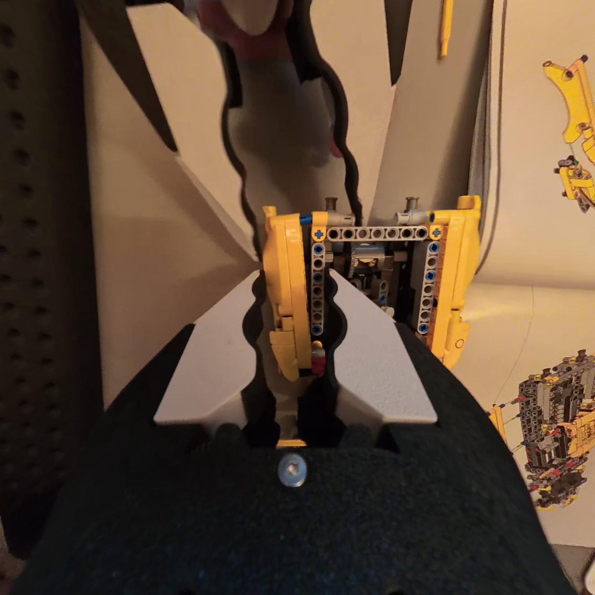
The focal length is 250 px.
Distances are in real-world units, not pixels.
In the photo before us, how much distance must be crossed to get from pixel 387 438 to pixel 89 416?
10.60 inches

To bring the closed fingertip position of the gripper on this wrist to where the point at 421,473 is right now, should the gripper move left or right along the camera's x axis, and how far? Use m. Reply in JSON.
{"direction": "right", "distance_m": 0.025}

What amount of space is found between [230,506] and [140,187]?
0.211 metres

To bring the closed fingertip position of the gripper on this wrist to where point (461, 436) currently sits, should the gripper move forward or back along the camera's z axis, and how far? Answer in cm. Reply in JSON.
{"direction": "back", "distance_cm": 9.4}

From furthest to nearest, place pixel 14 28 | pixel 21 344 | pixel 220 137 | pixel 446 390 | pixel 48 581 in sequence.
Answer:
pixel 21 344 > pixel 14 28 > pixel 220 137 > pixel 446 390 > pixel 48 581

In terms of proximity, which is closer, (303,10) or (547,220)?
(303,10)

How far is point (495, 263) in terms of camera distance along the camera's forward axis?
6.22 inches

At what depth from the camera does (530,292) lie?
0.590ft

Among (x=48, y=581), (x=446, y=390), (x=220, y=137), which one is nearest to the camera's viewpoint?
(x=48, y=581)

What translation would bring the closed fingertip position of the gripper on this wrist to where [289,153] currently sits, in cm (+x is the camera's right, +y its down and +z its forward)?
(-0.5, -8.6, 2.3)

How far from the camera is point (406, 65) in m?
0.160

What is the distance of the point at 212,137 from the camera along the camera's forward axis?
0.099m

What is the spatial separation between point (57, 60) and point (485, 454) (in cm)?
28.2

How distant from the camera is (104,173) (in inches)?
7.22

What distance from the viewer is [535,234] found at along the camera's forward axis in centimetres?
15.3

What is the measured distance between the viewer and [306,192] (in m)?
0.181

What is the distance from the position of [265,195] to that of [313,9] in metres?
0.107

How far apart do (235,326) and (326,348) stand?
0.083 meters

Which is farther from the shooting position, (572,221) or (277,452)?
(572,221)

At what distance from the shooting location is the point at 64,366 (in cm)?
20.2

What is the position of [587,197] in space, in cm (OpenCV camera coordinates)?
(17.8, -6.2, 15.3)

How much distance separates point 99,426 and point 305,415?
0.175 meters

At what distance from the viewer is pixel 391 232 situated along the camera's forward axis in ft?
0.461

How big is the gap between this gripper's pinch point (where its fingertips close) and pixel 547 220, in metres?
0.157

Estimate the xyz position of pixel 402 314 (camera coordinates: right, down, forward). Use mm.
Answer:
(70, 11, 166)

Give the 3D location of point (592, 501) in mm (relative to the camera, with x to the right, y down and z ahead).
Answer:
(272, 188, 230)
